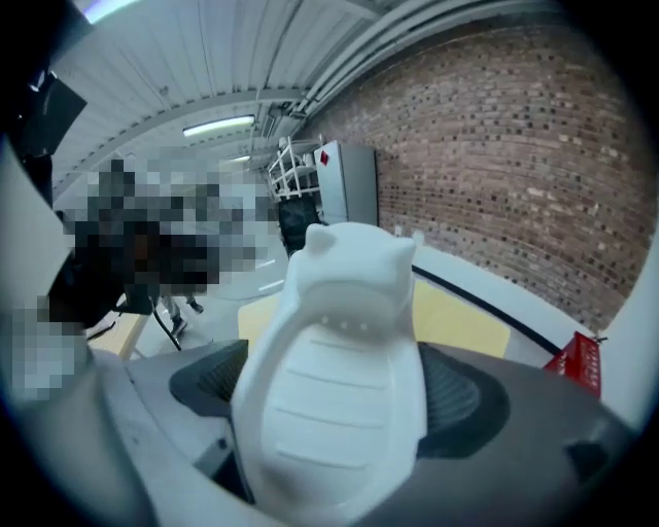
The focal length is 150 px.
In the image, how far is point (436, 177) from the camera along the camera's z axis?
1.130 m

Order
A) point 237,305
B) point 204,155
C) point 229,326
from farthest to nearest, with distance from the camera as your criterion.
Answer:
point 204,155, point 237,305, point 229,326

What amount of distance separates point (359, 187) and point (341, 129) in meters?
1.155

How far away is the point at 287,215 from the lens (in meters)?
1.672

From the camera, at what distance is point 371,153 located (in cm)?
152.0

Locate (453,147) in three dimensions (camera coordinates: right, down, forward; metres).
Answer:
(0.979, -0.958, 0.874)

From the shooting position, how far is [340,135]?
6.233 ft

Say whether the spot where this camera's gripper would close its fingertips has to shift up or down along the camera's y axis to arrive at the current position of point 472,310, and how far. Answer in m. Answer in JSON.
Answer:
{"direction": "down", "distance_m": 0.073}

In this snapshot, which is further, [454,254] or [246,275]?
[246,275]

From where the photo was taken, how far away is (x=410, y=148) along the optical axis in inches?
47.48

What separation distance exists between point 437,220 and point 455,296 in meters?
0.789

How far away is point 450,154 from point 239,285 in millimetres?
2929

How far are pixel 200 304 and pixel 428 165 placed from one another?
326.2 cm

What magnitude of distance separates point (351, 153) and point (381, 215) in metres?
0.855

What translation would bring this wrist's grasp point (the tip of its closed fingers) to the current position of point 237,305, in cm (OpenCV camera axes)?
(-119.6, 44.0, 165.9)

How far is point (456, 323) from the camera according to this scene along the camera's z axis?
0.323 meters

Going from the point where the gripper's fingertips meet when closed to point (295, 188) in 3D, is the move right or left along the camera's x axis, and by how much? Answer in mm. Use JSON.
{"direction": "left", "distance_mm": 912}

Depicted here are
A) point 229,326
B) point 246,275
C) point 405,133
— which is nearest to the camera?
point 405,133

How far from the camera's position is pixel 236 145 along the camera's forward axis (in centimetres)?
296.4

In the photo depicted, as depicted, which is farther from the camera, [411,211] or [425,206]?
[411,211]

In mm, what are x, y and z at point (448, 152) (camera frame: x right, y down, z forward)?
(962, -941, 932)

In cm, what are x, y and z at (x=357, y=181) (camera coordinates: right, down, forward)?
(28.2, -93.1, 156.7)

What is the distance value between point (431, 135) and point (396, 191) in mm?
692

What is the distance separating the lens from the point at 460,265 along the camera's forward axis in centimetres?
121.8

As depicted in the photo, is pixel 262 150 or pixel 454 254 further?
pixel 262 150

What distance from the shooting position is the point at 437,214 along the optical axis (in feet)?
4.175

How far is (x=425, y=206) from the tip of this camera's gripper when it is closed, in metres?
1.686
